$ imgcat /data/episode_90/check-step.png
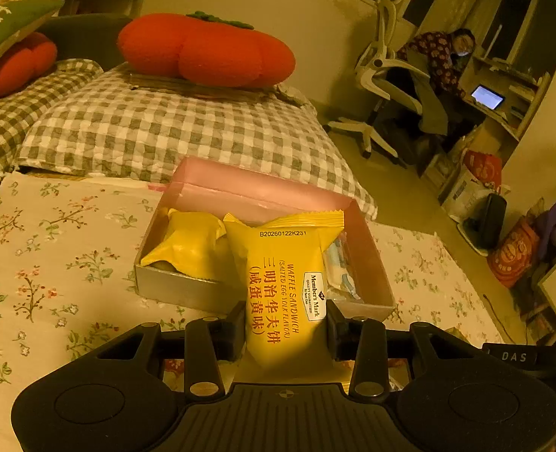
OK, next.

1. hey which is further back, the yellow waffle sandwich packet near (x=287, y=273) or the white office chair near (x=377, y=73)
the white office chair
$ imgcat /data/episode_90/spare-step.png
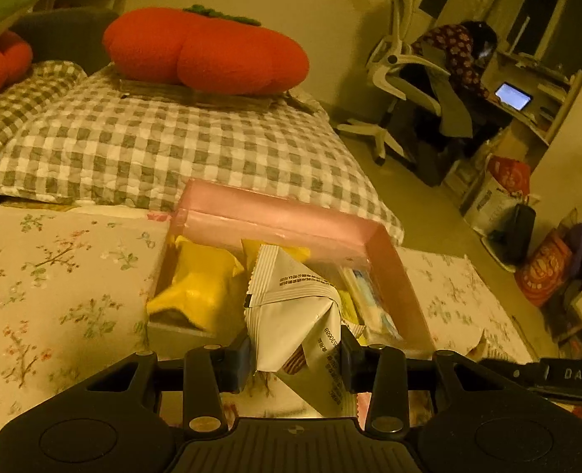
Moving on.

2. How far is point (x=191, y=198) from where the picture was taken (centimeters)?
34.7cm
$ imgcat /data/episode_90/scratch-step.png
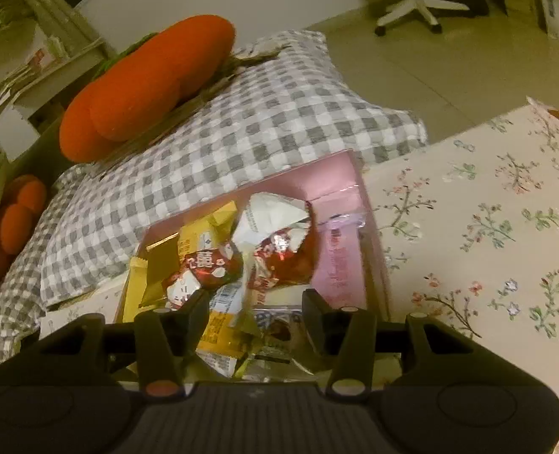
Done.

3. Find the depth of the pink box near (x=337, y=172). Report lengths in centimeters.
29.6cm
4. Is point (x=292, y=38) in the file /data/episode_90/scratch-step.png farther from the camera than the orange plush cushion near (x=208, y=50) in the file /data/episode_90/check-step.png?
yes
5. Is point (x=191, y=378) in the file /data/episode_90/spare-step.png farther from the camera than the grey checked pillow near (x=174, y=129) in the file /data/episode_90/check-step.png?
no
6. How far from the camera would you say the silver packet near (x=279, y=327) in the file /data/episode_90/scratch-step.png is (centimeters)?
18.9cm
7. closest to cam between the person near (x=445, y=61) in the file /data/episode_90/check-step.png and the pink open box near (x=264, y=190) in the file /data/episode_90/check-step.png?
the pink open box
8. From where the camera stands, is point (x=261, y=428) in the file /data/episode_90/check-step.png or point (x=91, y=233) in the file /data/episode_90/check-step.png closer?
point (x=261, y=428) in the file /data/episode_90/check-step.png
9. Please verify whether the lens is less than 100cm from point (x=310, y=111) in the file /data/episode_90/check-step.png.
yes
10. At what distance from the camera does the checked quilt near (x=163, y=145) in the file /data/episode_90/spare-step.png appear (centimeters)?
33.2cm
